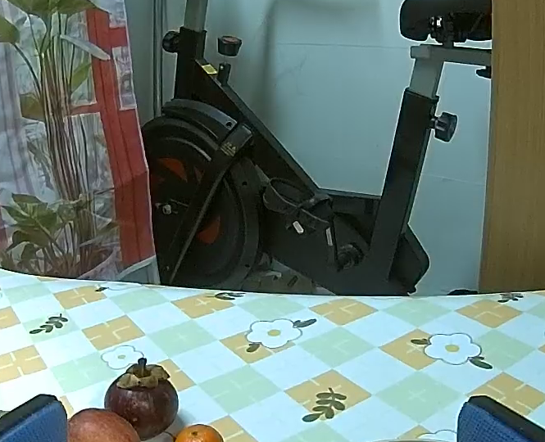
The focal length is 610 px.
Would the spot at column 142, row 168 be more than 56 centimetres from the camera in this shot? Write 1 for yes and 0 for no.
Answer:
1
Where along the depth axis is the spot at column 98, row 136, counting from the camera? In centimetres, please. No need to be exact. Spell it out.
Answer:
One hundred twenty-eight centimetres.
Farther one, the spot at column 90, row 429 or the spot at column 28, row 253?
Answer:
The spot at column 28, row 253.
